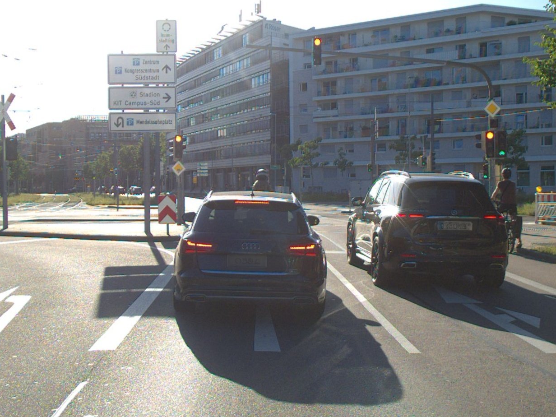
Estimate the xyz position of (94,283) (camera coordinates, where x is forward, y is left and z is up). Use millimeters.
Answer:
(11502, 2895, -1132)

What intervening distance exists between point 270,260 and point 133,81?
1427 cm

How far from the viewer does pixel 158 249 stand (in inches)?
662

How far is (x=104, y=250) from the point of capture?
17.2 meters

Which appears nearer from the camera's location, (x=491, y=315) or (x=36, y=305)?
(x=491, y=315)

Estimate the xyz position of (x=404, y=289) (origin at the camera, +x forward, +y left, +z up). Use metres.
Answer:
(11.22, -1.94, -1.18)

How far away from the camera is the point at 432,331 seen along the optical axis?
796 centimetres

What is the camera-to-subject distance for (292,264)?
8117 millimetres

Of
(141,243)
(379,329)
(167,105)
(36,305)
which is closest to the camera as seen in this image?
(379,329)

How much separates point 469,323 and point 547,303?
6.51 feet

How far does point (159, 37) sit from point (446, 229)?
1288cm

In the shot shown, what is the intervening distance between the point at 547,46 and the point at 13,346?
11395 mm

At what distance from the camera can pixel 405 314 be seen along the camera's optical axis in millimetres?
8968

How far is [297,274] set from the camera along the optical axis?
26.6 ft

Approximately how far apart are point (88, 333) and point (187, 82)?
14752 millimetres

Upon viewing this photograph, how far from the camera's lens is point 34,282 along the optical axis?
473 inches

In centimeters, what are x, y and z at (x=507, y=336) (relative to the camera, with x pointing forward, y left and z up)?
(773, -242, -129)

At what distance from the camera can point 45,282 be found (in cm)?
1197

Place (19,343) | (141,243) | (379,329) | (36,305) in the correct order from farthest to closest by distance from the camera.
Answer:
(141,243)
(36,305)
(379,329)
(19,343)

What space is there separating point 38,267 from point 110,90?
27.2ft

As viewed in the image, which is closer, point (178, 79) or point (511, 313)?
point (511, 313)

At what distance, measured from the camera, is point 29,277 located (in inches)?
496

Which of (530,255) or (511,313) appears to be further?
(530,255)
